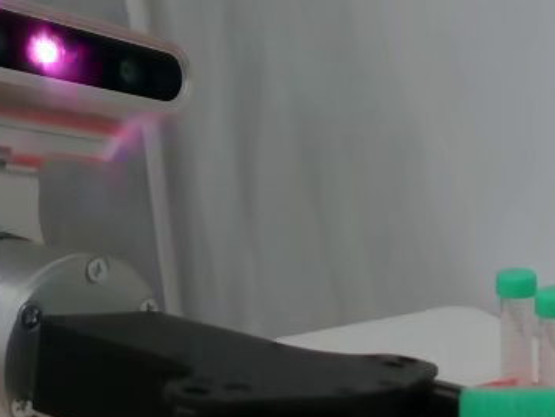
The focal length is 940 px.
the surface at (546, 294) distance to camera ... 17.8 inches
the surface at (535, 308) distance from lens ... 18.0 inches
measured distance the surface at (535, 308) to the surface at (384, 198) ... 17.9 inches
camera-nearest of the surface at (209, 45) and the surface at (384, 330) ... the surface at (384, 330)
